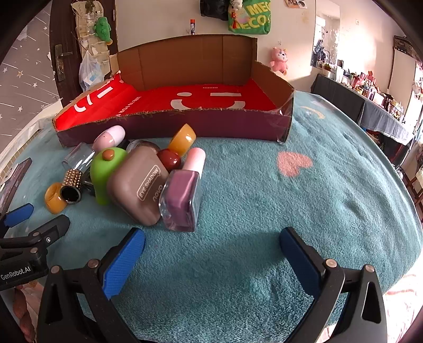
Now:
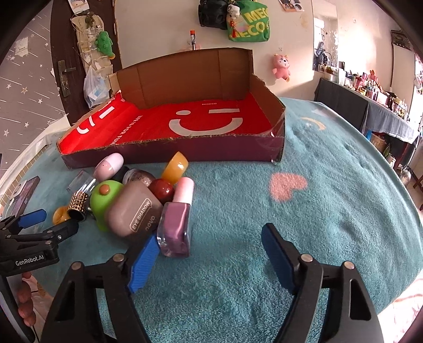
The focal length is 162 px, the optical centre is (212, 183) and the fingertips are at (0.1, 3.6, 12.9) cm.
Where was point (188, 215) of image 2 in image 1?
[196, 184]
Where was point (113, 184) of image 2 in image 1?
[117, 150]
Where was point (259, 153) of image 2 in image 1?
[267, 130]
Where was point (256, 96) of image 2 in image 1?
[259, 82]
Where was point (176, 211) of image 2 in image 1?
[183, 178]
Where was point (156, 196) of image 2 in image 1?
[163, 164]
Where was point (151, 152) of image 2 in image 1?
[155, 125]
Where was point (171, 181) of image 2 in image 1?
[179, 152]
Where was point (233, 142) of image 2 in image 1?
[242, 117]
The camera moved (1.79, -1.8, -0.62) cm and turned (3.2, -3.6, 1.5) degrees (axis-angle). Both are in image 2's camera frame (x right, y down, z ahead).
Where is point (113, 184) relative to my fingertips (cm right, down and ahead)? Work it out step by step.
In image 1: (117, 150)
Lens distortion: too large to triangulate
Depth ≈ 11.9 cm
Right of the camera ≈ -8.4 cm
Down from the camera ≈ 0.1 cm
Offset = (right, down, depth) − fingertips = (-8.4, 0.1, 11.9) − (0.1, 3.6, 12.9) = (-8.5, -3.5, -1.0) cm
Would closing now pinch that exact spot? no
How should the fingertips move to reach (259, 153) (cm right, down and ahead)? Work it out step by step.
In image 1: (267, 130)
Lens distortion: too large to triangulate
Depth ≈ 18.1 cm
Right of the camera ≈ 5.6 cm
Down from the camera ≈ -3.5 cm
Offset = (right, down, depth) − fingertips = (5.6, -3.5, 18.1) − (0.1, 3.6, 12.9) = (5.5, -7.1, 5.2) cm
Would closing now pinch that exact spot? no
